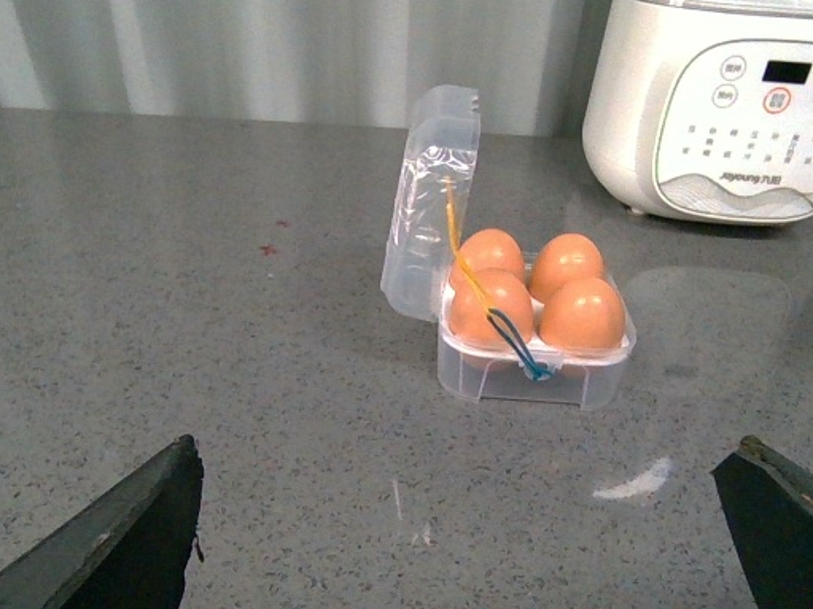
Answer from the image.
side-to-side offset of the egg @ (583,315) from fingertips
In cm, please. Tell me briefly. Around 7.9 cm right.
If the gripper moves 10 cm in the direction it points, is it still short of the egg @ (583,315), or not? True or false? true
